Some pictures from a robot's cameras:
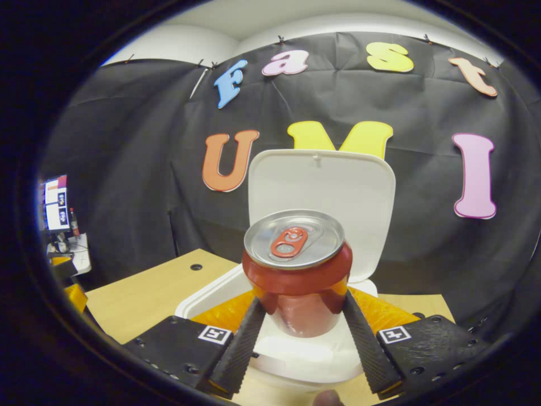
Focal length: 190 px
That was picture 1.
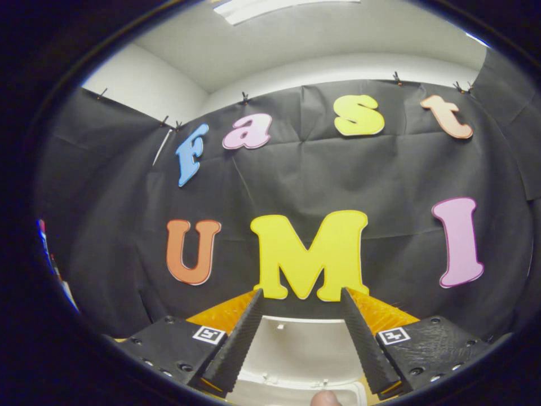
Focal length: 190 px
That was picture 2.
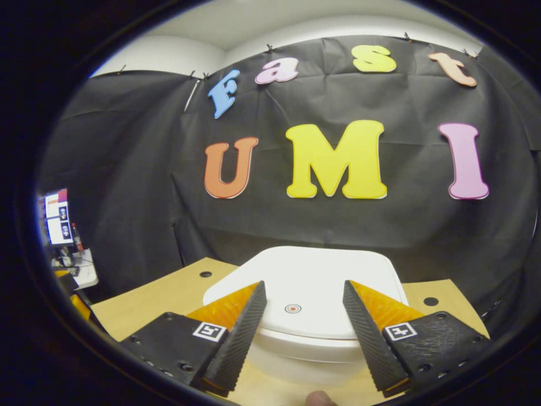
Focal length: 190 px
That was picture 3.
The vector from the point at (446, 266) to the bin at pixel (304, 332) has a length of 65.8 centimeters.
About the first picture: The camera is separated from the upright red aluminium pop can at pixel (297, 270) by 7.8 centimeters.
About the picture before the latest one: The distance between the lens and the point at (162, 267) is 68.3 centimeters.
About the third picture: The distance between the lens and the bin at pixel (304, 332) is 9.4 centimeters.
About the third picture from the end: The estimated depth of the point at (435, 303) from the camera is 32.5 centimeters.
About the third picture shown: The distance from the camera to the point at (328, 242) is 60.1 centimeters.
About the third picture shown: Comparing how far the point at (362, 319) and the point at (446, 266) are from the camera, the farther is the point at (446, 266).
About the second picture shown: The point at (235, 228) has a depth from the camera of 60.9 centimeters.
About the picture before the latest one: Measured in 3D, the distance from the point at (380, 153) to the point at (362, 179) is 12.6 centimeters.
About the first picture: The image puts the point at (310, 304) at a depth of 8.2 centimeters.
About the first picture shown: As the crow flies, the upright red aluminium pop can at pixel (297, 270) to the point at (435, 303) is 70.6 centimeters.
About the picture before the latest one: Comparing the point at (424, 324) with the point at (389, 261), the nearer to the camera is the point at (424, 324).
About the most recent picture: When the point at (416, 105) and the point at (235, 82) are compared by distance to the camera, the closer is the point at (416, 105).
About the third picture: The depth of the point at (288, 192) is 66.5 centimeters.
